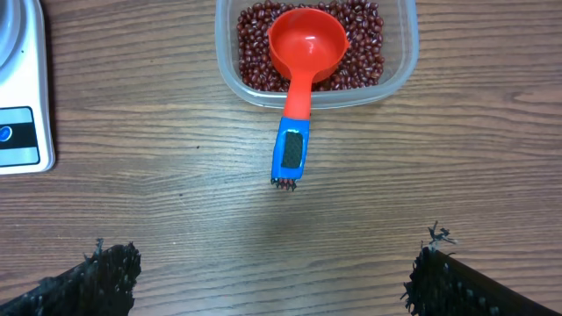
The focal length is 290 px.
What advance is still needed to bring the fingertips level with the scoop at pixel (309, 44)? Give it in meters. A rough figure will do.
Roughly 0.21m.
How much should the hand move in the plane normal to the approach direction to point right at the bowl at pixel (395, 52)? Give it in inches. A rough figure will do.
Move the gripper 4in to the right and 2in up.
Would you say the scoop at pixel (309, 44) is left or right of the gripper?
Right!
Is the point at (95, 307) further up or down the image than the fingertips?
In the image, the point at (95, 307) appears further down.
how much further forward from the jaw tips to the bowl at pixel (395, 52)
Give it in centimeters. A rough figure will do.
19cm along the approach axis.
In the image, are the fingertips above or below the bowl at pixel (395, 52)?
The fingertips appear below the bowl at pixel (395, 52) in the image.
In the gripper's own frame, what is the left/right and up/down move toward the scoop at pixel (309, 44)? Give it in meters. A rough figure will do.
Go 0.03m to the right and 0.06m up.
